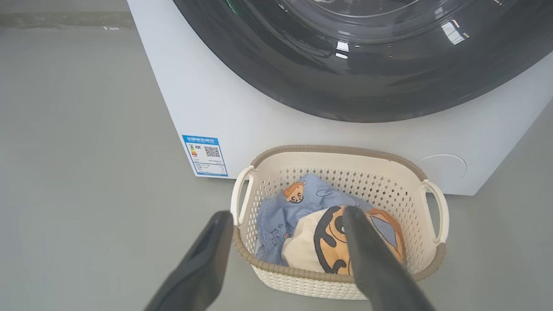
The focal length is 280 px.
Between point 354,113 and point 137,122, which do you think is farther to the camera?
point 137,122

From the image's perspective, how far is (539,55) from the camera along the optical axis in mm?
283

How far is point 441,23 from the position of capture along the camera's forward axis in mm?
328

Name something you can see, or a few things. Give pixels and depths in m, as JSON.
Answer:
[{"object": "washing machine door", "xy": [364, 89], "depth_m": 0.357}]

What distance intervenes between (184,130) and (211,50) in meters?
0.181

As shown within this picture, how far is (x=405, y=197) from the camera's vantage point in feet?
1.470

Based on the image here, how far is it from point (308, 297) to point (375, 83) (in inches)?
13.06

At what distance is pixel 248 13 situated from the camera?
327 mm

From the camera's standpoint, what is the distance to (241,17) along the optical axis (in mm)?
328

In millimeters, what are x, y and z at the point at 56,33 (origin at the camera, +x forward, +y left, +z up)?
(1152, 868, 484)

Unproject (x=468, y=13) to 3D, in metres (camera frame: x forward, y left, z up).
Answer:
(0.307, -0.219, 0.162)

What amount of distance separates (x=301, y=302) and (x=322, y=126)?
278mm

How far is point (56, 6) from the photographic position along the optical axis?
3.721ft

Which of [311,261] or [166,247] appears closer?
[311,261]

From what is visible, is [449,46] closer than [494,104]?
Yes

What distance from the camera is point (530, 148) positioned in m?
0.640

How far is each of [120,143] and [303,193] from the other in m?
0.482

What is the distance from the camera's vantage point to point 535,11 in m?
0.264
